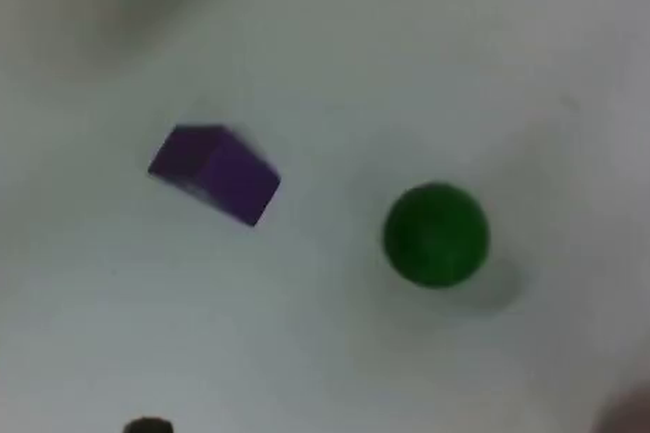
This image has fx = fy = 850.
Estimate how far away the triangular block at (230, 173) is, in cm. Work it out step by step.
True span ≈ 5.7 cm
Opposite edges: (166, 139), (273, 196)
Span in the image = √((273 - 166)² + (196 - 139)²) = 121 px
Distance = focal length × true span / span in the image = 850 × 5.7 / 121 = 40.0 cm
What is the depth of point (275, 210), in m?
0.39
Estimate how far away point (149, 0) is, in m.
0.43
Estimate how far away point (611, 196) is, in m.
0.39
